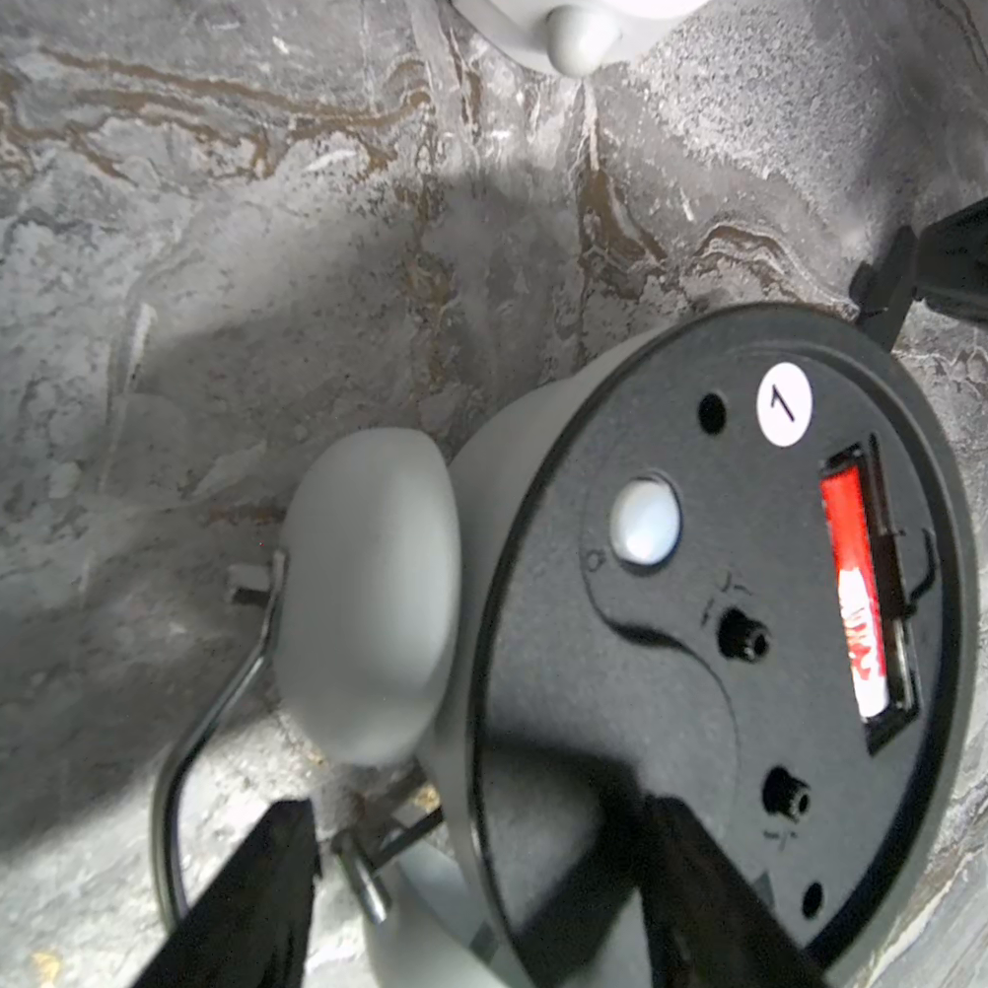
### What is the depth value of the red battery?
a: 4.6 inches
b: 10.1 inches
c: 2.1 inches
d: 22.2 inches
a

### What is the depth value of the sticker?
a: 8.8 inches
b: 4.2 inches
b

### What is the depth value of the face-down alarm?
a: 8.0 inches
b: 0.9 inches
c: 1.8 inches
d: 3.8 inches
d

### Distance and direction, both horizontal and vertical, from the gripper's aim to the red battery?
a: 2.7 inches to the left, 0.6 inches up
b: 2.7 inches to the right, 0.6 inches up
b

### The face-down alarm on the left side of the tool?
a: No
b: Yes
a

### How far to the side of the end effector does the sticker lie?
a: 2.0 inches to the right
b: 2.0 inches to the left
a

